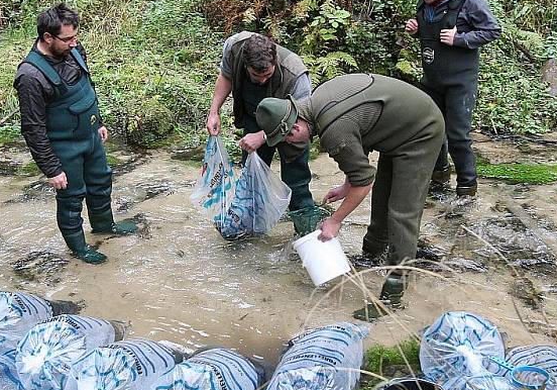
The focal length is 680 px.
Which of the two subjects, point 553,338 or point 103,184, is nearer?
point 553,338

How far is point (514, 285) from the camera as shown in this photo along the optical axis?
445cm

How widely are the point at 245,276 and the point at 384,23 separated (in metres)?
4.71

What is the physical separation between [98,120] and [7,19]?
796cm

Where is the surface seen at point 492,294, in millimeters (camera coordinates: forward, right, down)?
(4328, 1366, 634)

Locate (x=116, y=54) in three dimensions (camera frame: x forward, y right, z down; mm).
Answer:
(9195, -2198, -1909)

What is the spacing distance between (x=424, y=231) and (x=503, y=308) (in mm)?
1118

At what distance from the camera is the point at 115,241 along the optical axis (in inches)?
204

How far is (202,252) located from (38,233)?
136 centimetres

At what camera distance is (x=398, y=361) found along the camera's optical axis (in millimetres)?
3730

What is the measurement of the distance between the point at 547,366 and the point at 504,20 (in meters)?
6.93

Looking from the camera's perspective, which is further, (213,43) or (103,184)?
(213,43)

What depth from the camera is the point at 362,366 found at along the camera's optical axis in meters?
3.68

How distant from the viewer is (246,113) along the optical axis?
486cm

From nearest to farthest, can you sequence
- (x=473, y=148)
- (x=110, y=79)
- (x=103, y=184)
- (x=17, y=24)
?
1. (x=103, y=184)
2. (x=473, y=148)
3. (x=110, y=79)
4. (x=17, y=24)

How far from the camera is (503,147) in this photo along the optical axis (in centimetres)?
700

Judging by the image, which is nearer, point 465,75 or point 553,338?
point 553,338

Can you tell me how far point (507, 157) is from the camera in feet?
22.0

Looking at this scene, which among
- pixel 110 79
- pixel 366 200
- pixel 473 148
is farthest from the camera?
pixel 110 79

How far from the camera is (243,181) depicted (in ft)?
15.7

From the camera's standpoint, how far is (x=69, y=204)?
4.68 metres

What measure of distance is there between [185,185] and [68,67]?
199 cm

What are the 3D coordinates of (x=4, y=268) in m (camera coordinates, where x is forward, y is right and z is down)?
(4.85, -1.97, 0.53)
